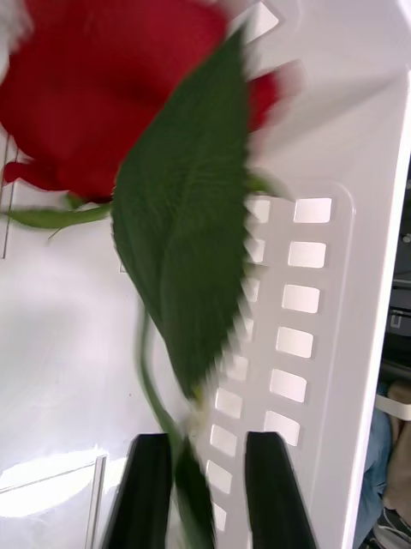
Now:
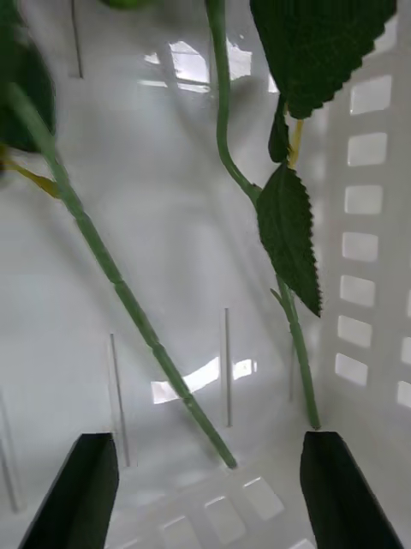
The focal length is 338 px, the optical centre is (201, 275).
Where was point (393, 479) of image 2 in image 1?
out of view
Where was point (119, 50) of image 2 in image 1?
[45, 236]
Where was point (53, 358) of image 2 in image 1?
out of view
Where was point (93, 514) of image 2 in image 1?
on the gripper
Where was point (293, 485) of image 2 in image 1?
out of view
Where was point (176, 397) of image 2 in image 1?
out of view
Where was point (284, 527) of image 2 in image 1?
out of view
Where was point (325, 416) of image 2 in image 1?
out of view
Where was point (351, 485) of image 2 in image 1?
on the gripper
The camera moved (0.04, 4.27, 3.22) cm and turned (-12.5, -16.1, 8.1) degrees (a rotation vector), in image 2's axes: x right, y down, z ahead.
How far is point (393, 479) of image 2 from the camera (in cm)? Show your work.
Same point in image 1: out of view, so can't triangulate
Estimated depth ~ 19.0 cm
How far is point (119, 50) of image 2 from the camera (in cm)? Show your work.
Same point in image 1: (45, 236)
Lens distortion: small
Corrected for the turn = (45, 236) rotated by (12.5, 16.1, -8.1) degrees = (137, 180)
Parallax in y = 180 - 50 = 130 px
Pixels from centre = 180 - 275 = -95 px
Depth = (focal length * move down - pixels from centre * move ahead) / parallax = (338 * 4.27 - (-95) * 3.22) / 130 = (1443.26 - (-305.9)) / 130 = 1749.16 / 130 = 13.5 cm
